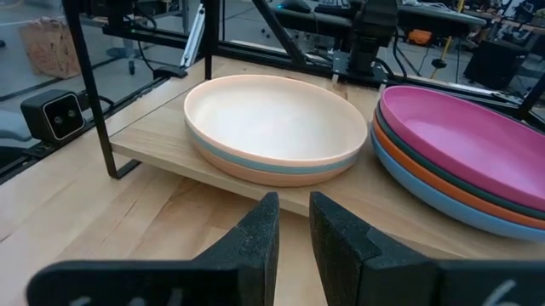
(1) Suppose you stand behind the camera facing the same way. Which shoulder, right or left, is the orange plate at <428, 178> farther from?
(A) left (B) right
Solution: A
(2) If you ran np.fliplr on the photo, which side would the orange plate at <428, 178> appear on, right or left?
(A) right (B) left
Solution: B
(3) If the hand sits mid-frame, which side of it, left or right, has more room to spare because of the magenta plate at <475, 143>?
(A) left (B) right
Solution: A
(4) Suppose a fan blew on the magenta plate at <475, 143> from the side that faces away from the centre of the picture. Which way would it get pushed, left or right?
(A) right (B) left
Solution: B
